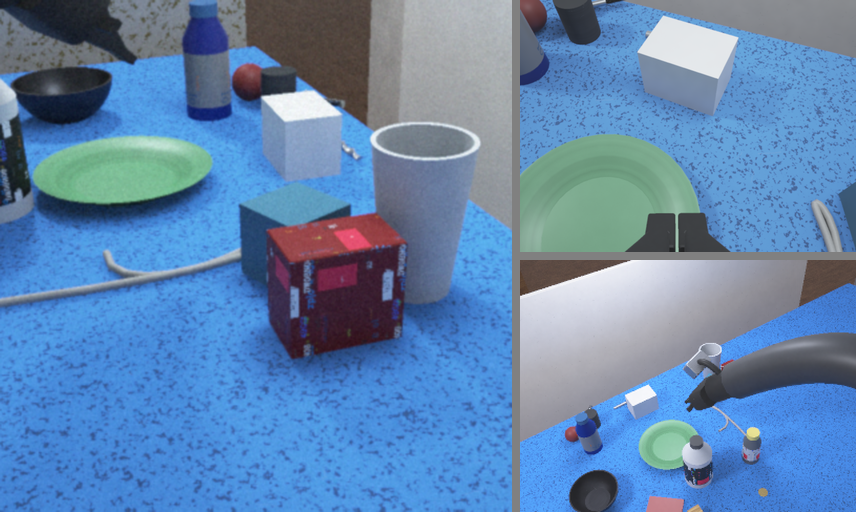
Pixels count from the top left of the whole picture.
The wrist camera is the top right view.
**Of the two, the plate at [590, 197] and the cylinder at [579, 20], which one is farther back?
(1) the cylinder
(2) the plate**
1

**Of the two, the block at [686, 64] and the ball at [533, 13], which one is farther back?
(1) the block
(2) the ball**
2

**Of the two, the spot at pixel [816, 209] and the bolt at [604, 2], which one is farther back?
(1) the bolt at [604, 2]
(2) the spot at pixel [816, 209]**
1

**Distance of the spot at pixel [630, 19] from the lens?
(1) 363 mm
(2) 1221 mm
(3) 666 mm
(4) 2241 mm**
1

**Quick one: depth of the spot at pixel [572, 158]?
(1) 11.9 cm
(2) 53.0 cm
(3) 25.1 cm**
3

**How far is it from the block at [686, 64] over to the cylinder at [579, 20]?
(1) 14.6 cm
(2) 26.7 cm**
1

